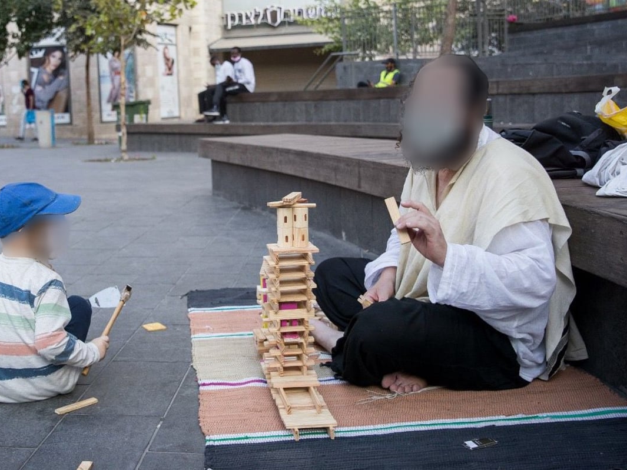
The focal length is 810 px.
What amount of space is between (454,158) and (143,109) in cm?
2067

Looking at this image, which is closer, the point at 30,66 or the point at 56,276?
the point at 56,276

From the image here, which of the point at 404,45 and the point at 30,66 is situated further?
the point at 30,66

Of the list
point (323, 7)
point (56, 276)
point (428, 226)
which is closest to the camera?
point (428, 226)

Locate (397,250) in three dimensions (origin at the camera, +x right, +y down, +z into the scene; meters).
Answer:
(0.36, 0.07, 3.51)

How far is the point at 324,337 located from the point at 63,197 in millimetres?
1327

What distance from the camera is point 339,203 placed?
657cm

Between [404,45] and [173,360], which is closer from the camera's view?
[173,360]

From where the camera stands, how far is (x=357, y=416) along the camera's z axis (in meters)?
3.05

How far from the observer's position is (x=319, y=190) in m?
7.00

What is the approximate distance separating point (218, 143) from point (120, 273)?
12.1 feet

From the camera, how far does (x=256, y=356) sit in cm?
377

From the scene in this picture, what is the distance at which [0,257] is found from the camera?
10.7ft

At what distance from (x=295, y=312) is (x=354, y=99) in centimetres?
1093

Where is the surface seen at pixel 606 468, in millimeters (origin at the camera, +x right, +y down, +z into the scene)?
(943, 754, 2609)

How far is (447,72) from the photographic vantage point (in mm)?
2843

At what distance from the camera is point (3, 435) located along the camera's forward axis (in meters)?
2.99

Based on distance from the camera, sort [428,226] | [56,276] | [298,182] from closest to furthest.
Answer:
[428,226]
[56,276]
[298,182]

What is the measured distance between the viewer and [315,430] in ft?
9.52

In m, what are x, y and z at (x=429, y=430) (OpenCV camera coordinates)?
(0.42, 0.71, 2.91)

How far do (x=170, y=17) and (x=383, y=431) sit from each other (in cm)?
1357

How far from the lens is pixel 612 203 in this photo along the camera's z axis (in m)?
3.08

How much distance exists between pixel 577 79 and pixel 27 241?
28.0ft
